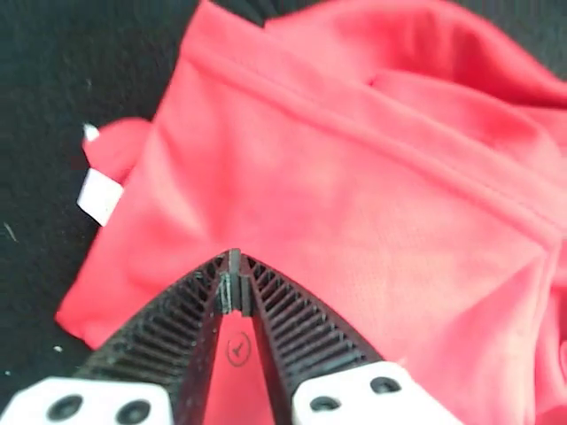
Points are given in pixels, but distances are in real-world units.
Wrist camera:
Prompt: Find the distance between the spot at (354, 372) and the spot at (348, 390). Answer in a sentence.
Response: Between the spot at (354, 372) and the spot at (348, 390), the distance is 0.5 centimeters.

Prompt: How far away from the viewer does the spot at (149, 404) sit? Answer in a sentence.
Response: The range from the camera to the spot at (149, 404) is 7.1 centimeters.

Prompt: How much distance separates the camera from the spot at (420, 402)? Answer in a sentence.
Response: Measured from the camera, the spot at (420, 402) is 7.4 centimeters away.

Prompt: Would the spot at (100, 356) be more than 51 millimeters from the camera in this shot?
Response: Yes.

